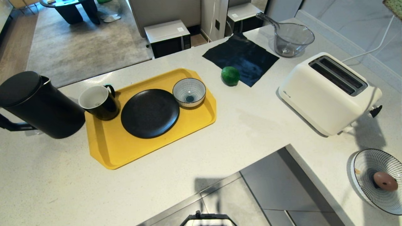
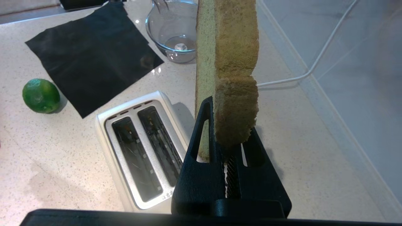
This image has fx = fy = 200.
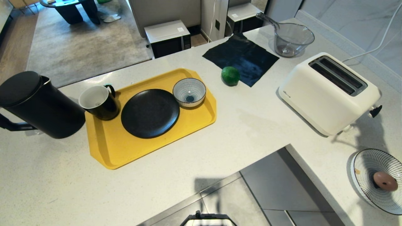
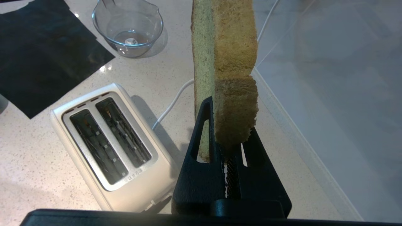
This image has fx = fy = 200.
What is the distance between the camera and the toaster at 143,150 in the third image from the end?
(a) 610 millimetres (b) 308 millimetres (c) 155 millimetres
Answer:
b
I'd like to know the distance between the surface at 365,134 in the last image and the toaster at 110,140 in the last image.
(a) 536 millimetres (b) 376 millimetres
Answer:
a
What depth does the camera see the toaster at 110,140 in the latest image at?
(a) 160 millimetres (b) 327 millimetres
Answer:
b
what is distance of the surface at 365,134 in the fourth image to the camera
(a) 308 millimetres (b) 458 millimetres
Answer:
b
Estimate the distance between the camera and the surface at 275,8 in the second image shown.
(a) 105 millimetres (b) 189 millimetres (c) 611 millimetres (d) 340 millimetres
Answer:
c
